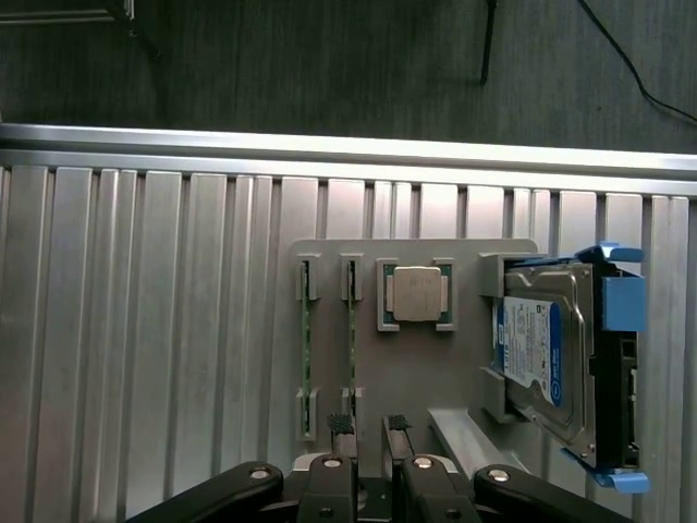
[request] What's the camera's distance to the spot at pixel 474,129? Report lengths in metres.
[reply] 1.227
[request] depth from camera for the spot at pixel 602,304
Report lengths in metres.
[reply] 0.208
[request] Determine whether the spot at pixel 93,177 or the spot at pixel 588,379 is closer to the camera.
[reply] spot at pixel 588,379
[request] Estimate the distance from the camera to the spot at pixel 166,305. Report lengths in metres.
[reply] 0.366
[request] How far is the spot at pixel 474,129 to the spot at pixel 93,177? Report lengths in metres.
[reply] 1.082
